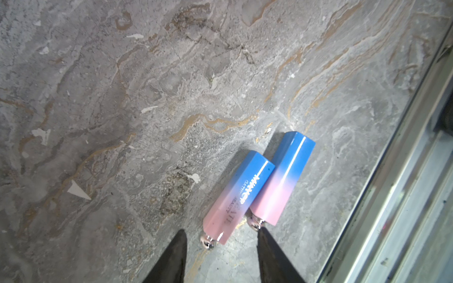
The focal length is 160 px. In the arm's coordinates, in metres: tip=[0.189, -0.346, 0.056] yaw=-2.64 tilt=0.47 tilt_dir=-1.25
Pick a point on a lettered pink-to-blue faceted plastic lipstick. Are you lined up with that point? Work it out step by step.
Lettered pink-to-blue faceted plastic lipstick: at (238, 196)
Spot straight below the gripper: (219, 216)
Gap right in the picture ≈ 0.014 m
Gap up in the picture ≈ 0.014 m
Picture right, in the arm's axes = (cos(yaw), sin(yaw)) = (cos(-2.64), sin(-2.64)) = (-0.877, -0.481)
Picture up, in the arm's axes = (-sin(yaw), cos(yaw)) = (0.481, -0.877)
Move = gap right × picture right + gap up × picture up = 0.014 × (-0.877, -0.481) + 0.014 × (0.481, -0.877) = (-0.006, -0.019) m
Target = tip + move = (0.189, -0.346) + (-0.006, -0.019) = (0.183, -0.365) m
Length of the move = √((-0.006)² + (-0.019)²) = 0.01992 m
Lined up (within 0.02 m)? 0.01992 < 0.02, so yes
